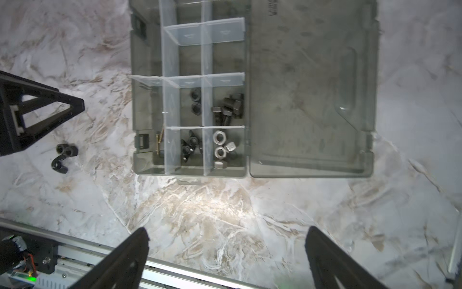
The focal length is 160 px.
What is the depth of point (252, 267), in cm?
31.1
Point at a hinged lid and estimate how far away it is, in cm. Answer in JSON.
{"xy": [315, 39], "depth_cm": 27.5}
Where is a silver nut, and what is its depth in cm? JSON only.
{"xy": [230, 147], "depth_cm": 27.9}
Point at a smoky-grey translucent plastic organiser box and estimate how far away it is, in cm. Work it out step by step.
Location: (300, 65)
Edges: (132, 88), (375, 88)
Apparent size = 375 - 132 = 243 px
Actual size ≈ 40.6 cm
Depth = focal length · actual size / apparent size = 160 · 40.6 / 243 = 26.7 cm
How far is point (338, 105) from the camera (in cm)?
27.5
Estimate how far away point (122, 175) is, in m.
0.341
